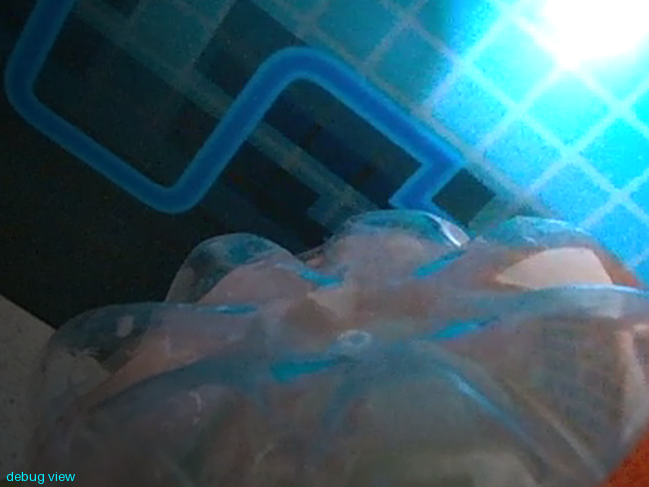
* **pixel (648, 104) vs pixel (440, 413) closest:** pixel (440, 413)
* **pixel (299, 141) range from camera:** 0.401 meters
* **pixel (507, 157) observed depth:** 0.378 meters
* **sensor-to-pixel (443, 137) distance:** 0.381 meters
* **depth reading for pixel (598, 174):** 0.371 meters
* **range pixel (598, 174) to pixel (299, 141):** 0.164 meters
